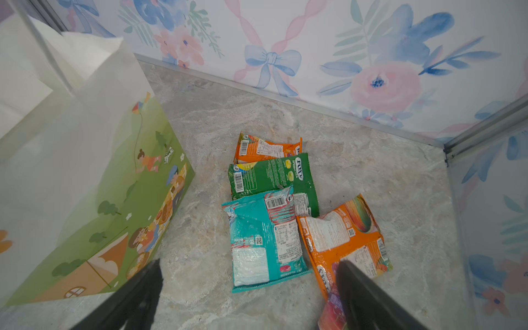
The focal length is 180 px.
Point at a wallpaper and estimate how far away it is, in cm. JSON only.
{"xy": [418, 66], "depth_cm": 37.6}
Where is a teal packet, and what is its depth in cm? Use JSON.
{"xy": [266, 251], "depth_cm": 29.8}
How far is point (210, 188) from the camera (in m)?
0.390
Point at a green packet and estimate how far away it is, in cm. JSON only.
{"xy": [259, 176], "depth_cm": 35.3}
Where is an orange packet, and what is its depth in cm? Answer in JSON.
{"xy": [343, 235], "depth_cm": 31.9}
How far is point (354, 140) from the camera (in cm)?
45.7
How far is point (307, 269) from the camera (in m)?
0.324
